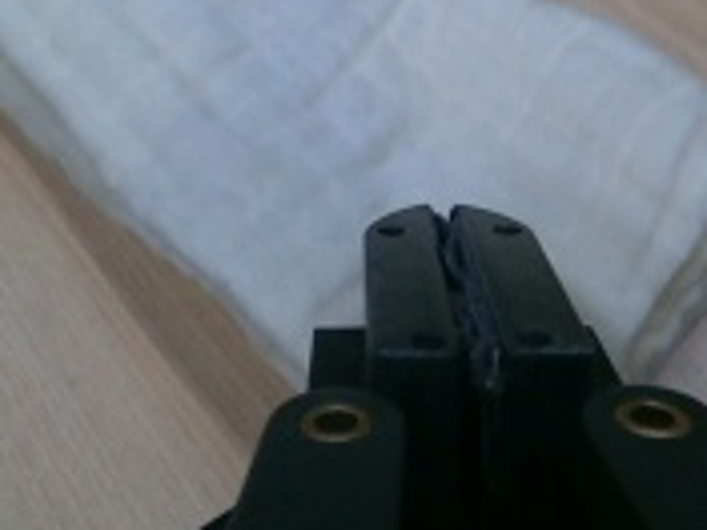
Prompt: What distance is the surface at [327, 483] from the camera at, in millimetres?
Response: 63 millimetres

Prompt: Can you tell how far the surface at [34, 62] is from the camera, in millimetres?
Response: 149 millimetres

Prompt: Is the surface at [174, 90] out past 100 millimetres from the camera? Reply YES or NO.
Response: YES

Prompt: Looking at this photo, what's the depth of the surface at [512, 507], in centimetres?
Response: 7.5 centimetres

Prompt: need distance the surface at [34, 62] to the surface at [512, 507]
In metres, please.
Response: 0.115 metres

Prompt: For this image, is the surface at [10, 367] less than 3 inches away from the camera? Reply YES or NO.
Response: NO

